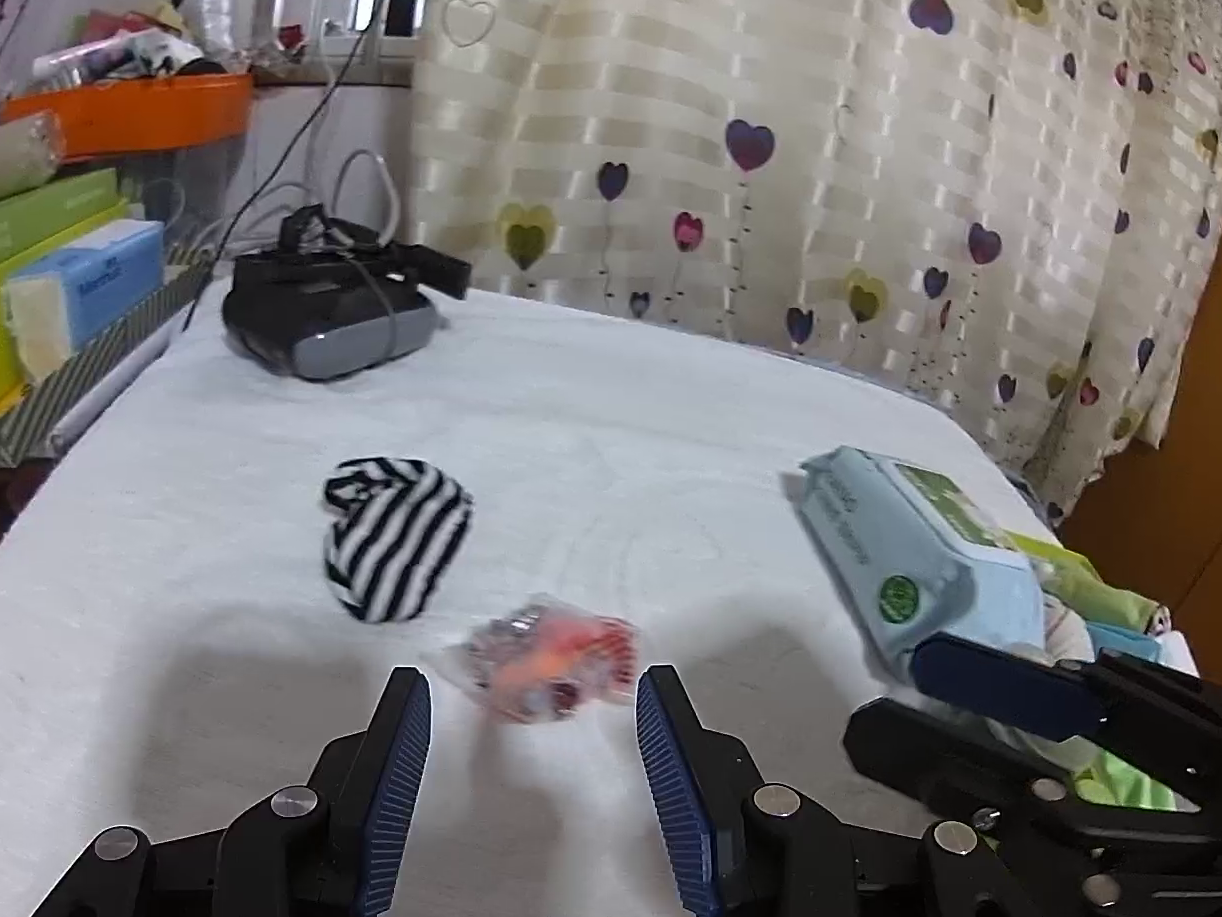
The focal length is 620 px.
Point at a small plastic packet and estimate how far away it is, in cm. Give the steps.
Position in the image: (545, 658)
Edge pixels: (459, 685), (634, 634)
Apparent size = sqrt((634 - 459)**2 + (685 - 634)**2) = 182 px
Physical size ~ 6.7 cm
Depth = focal length * physical size / apparent size = 620 * 6.7 / 182 = 22.8 cm
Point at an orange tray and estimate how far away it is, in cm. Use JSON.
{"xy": [132, 110], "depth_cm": 40.1}
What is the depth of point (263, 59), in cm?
51.3
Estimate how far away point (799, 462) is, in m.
0.400
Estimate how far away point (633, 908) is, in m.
0.164
